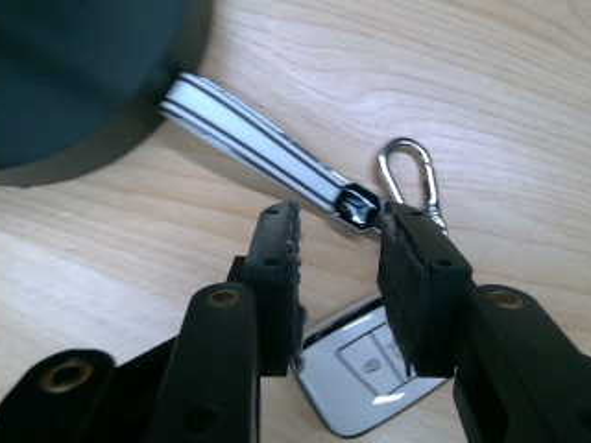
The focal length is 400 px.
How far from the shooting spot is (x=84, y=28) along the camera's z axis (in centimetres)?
16.1

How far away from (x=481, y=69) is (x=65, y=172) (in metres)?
0.167

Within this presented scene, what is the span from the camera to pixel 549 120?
0.528 feet

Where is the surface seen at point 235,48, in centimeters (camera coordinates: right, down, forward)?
(-2.4, -7.0, 16.3)

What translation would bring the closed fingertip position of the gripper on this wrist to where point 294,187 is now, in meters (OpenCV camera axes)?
(-0.013, -0.019, 0.038)

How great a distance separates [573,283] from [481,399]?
122 millimetres

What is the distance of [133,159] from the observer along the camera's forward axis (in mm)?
160

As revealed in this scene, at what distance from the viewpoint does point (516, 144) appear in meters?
0.160

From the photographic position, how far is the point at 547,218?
0.519 feet

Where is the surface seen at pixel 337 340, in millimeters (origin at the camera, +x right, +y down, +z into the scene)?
(15, 42, 140)

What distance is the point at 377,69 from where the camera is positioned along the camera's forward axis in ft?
0.532

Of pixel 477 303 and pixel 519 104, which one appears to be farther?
pixel 519 104

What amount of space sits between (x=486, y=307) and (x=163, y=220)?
124mm

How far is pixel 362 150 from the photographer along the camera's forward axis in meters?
0.160

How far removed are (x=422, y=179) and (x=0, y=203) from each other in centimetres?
16.6

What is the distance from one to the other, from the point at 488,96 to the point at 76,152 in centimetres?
15.7

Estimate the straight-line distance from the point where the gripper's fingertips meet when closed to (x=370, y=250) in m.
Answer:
0.049

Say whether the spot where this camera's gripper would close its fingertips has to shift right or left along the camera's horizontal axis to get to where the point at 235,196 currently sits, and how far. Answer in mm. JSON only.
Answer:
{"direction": "left", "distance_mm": 36}

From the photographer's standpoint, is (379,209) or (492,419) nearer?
(492,419)

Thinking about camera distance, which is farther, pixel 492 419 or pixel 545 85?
pixel 545 85

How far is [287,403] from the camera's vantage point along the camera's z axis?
0.154 meters

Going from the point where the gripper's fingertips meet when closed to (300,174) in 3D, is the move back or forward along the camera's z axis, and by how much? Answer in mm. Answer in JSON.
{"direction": "forward", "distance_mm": 36}

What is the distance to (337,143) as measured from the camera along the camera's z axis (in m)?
0.160

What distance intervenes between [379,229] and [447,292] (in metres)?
0.083

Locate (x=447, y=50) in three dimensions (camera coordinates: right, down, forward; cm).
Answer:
(6.3, -7.0, 16.3)
